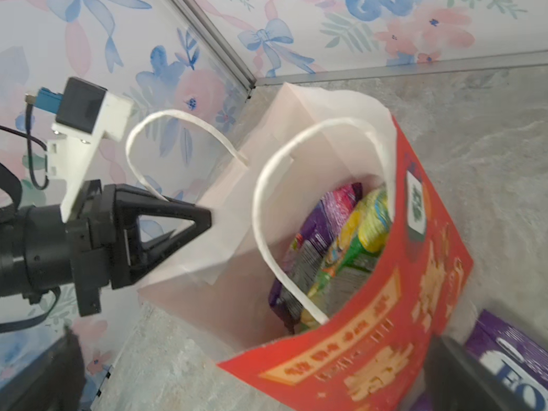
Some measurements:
Q1. If the gripper wants to line up with the purple packet @ column 508, row 353, which way should it move laterally?
A1. right

Q2. Moving 9 in along the pointing direction, do the gripper's fingertips overshoot the purple packet @ column 508, row 353? True or false?
A2. true

